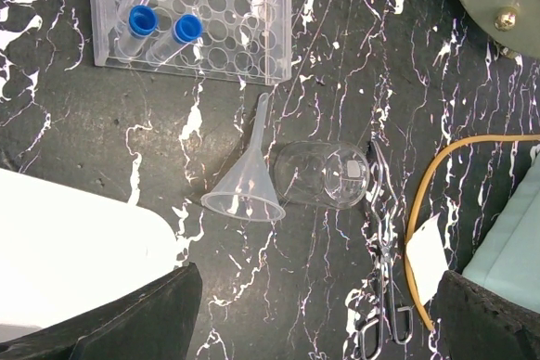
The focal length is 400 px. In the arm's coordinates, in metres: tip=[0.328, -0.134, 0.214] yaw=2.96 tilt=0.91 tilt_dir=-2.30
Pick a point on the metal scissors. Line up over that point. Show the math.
Metal scissors: at (391, 311)
Going straight down, the gripper lands at: (176, 220)
Error right in the image ≈ 0.229 m
Error up in the image ≈ -0.117 m
Image right, in the arm's axes = (cos(yaw), sin(yaw)) = (cos(2.96), sin(2.96)) = (-0.984, 0.181)
Image up, in the arm's axes = (-sin(yaw), cos(yaw)) = (-0.181, -0.984)
Move = error right × image right + error up × image up = 0.229 × (-0.984, 0.181) + (-0.117) × (-0.181, -0.984) = (-0.204, 0.157) m
New position = tip + move = (0.328, -0.134) + (-0.204, 0.157) = (0.124, 0.023) m
Length of the move = √((-0.204)² + 0.157²) = 0.257 m
Lined up already (within 0.02 m)? 0.257 ≥ 0.02, so no
